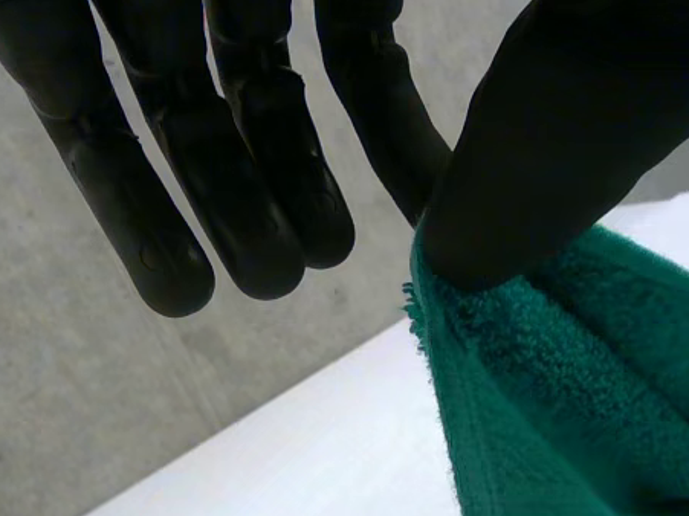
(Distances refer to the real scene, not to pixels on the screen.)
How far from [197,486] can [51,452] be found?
0.174 metres

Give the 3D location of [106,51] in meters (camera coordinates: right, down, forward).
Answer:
(-0.259, -0.224, 0.662)

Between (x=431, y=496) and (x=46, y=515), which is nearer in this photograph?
(x=431, y=496)

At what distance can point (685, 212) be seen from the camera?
0.739m

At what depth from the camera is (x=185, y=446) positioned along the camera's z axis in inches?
26.67

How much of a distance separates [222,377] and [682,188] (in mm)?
911

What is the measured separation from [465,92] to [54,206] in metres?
0.575

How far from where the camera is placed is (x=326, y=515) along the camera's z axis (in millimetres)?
423

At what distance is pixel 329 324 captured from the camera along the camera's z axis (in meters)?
0.771

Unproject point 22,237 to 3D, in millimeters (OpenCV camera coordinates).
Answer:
(-332, -21, 613)

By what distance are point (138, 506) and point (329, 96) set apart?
0.534 meters

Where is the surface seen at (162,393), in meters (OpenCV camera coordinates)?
(-0.207, 0.154, 0.670)

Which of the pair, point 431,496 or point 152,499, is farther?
point 152,499

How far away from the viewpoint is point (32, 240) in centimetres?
61.7

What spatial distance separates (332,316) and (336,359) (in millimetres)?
56

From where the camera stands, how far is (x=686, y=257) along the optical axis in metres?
0.600

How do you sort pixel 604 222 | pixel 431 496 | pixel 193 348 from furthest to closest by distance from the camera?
pixel 604 222
pixel 193 348
pixel 431 496

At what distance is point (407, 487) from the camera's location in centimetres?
41.3

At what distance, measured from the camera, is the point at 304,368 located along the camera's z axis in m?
0.752

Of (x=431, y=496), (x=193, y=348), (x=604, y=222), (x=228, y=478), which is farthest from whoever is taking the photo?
(x=604, y=222)

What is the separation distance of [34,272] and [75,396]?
0.452 ft

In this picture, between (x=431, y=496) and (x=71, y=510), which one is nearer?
(x=431, y=496)

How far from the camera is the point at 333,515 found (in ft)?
1.374
